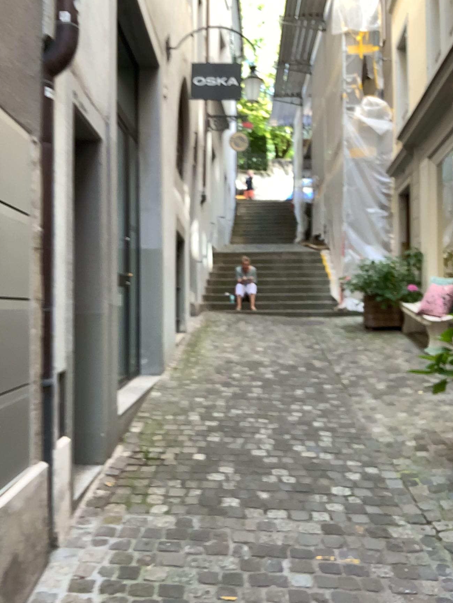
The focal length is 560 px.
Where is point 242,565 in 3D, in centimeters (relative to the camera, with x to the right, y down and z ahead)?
(6, 108, 230)

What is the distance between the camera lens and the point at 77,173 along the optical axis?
11.1ft

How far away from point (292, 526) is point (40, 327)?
146cm

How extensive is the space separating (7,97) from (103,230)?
1622 mm

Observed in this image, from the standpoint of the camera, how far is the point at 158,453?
3.52 m

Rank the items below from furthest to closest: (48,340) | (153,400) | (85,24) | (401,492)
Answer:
(153,400) > (85,24) > (401,492) > (48,340)

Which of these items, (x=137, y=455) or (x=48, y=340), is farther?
(x=137, y=455)

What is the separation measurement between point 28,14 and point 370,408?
3.63 metres

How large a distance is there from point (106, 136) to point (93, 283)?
0.91 metres

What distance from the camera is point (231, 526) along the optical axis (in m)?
2.62

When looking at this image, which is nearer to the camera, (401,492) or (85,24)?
(401,492)

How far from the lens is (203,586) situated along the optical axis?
215 centimetres

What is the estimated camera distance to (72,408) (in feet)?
10.8

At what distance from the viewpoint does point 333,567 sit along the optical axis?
7.53ft

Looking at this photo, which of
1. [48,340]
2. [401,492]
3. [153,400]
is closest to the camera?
[48,340]

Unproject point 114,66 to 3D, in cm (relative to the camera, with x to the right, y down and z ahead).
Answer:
(-72, -151, 362)

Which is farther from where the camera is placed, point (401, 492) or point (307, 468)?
point (307, 468)

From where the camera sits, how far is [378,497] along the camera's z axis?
2.96 meters

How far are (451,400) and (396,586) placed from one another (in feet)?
8.68

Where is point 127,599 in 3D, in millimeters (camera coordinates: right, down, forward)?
(-360, 1081, 2048)

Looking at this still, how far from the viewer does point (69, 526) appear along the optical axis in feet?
8.33

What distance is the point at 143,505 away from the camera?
281cm

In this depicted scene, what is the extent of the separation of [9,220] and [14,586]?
1.24 m
